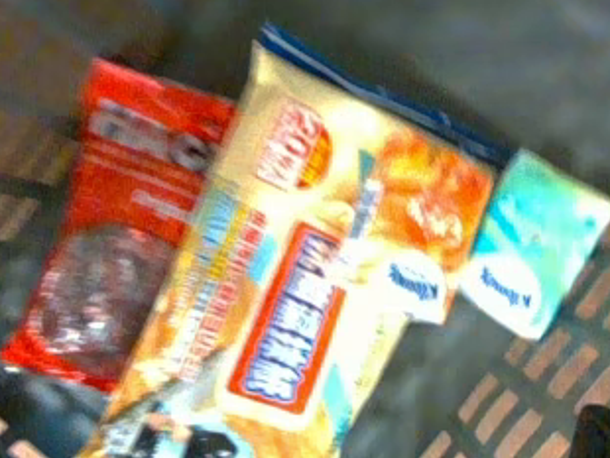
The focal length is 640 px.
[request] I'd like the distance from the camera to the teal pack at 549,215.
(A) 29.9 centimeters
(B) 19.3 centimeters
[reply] A
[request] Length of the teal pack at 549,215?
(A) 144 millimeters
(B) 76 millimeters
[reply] B
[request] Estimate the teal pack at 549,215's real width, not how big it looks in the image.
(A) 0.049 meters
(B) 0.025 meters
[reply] A
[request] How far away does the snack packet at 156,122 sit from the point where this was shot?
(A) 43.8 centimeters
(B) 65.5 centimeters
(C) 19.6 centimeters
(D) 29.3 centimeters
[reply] D
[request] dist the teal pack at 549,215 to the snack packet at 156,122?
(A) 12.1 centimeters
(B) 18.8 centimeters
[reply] B
